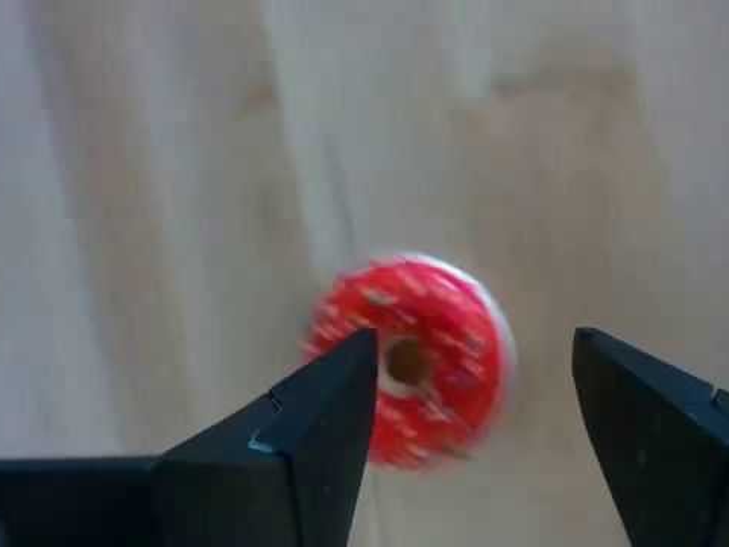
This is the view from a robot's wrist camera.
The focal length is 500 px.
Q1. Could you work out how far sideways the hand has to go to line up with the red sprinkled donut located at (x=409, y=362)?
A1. 1.8 centimetres left

